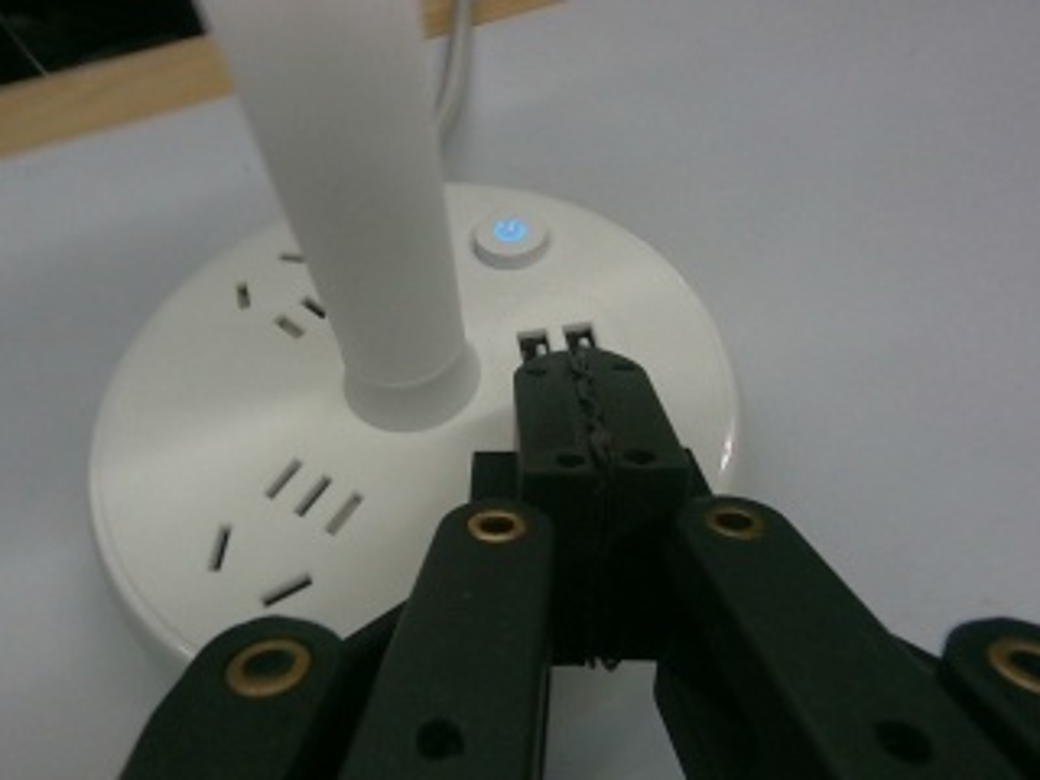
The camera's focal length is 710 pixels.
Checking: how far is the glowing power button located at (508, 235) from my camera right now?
145 millimeters from the camera.
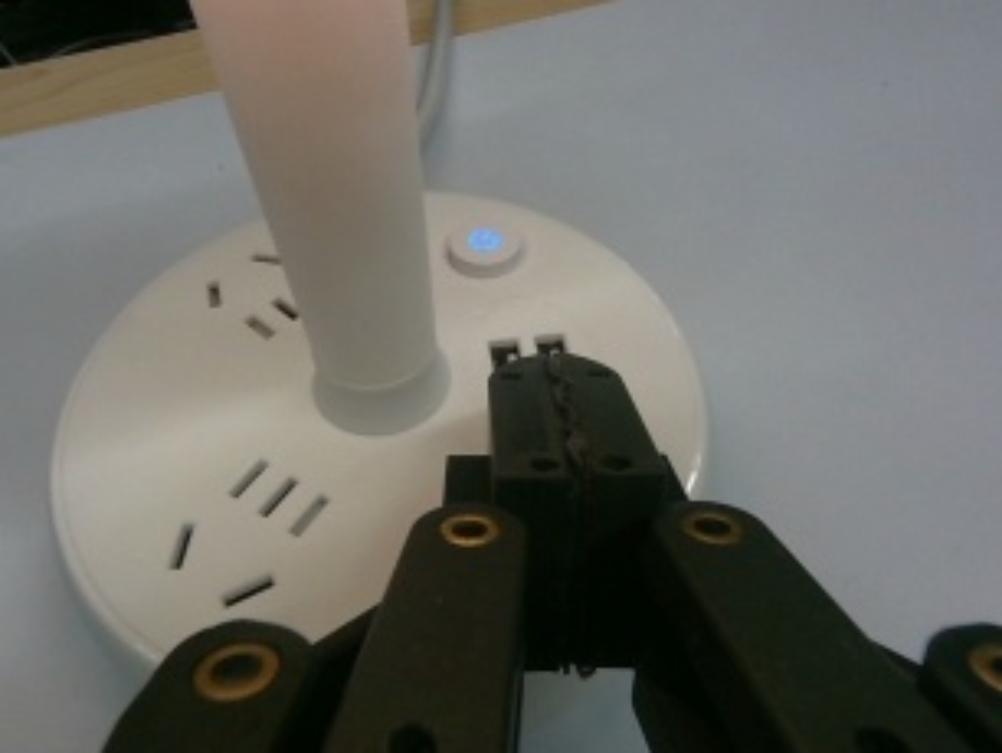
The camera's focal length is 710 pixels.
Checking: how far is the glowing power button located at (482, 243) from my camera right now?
147 millimeters from the camera.
